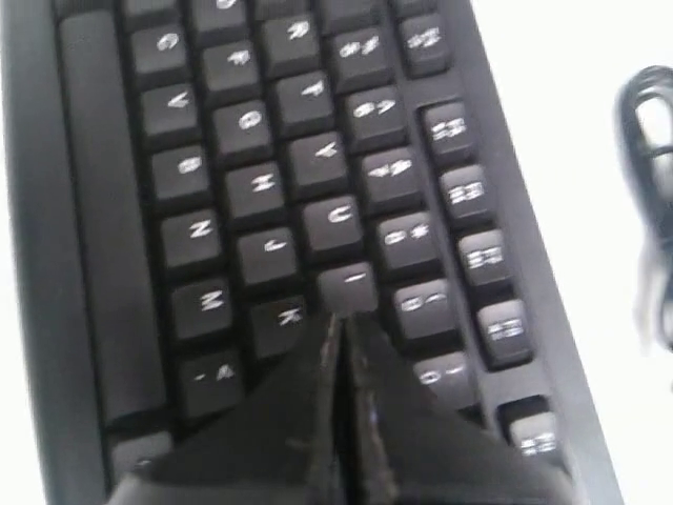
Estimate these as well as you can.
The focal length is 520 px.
Depth to the point at (443, 254), please. I need it in mm.
=> The point at (443, 254) sits about 142 mm away.
Distance of the point at (27, 117) from camera < 76 mm? Return a boolean.
=> False
Which one is more distant from the lens: the point at (255, 429) or the point at (659, 439)?
=> It's the point at (659, 439).
Please tell me the depth of the point at (205, 260) as seen from the camera. I need it in mm.
=> Its depth is about 140 mm.
Estimate the true distance between the point at (27, 117) and the point at (659, 439). I need it in mm.
=> Looks like 209 mm.
How far into the scene is the point at (328, 198), counting from the camera in mm?
=> Maybe 145 mm.
Work out how far the point at (157, 116) is from the camera's viewpoint. I need it in mm.
=> Looks like 148 mm.
